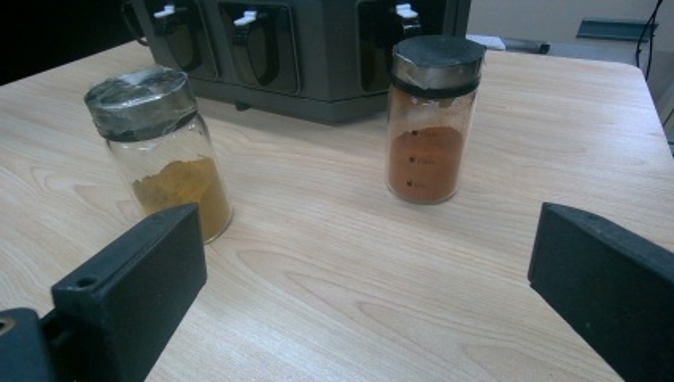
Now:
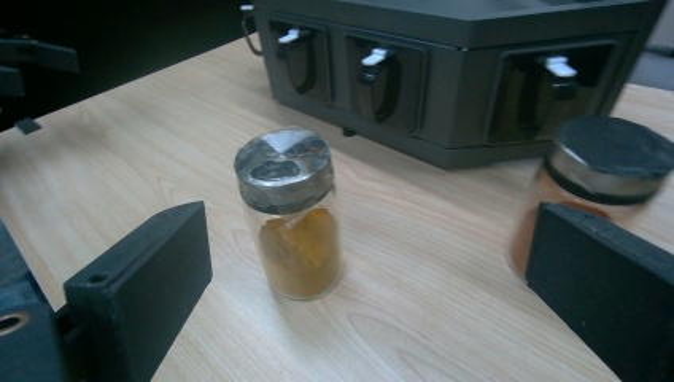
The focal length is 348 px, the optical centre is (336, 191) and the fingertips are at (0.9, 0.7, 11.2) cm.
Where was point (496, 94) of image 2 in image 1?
[363, 44]
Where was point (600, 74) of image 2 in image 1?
[442, 19]
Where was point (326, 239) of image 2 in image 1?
[205, 180]
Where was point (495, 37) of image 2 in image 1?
out of view
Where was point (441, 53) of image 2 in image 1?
[303, 6]
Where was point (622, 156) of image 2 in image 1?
[441, 54]
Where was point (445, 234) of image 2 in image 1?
[334, 174]
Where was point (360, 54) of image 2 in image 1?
[232, 20]
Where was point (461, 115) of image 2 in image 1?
[336, 65]
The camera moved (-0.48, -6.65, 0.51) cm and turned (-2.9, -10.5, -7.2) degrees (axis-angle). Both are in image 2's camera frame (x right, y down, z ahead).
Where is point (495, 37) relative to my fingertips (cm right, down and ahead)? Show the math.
Same point in image 1: out of view, so can't triangulate
Depth by eye ≈ 24.2 cm
Right of the camera ≈ 11.2 cm
Down from the camera ≈ -10.8 cm
Offset = (right, down, depth) − fingertips = (11.2, -10.8, 24.2) − (0.9, 0.7, 11.2) = (10.3, -11.5, 13.0) cm
Between the fingers? no
